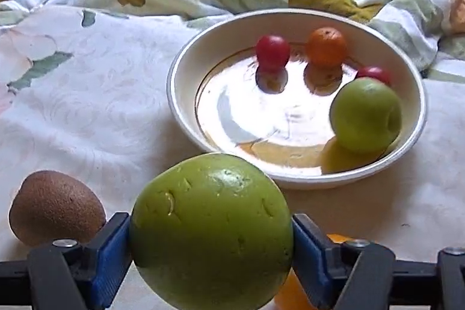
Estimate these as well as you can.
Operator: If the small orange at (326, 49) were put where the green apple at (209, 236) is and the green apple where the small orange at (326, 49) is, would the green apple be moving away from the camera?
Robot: yes
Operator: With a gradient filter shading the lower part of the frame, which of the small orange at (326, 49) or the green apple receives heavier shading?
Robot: the green apple
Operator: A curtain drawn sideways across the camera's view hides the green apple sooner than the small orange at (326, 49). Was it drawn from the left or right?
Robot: left
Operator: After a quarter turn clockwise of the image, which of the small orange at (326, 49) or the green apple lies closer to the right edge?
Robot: the small orange
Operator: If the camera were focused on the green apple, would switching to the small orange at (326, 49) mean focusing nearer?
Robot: no
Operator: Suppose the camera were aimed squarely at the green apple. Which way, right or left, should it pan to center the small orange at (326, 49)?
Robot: right
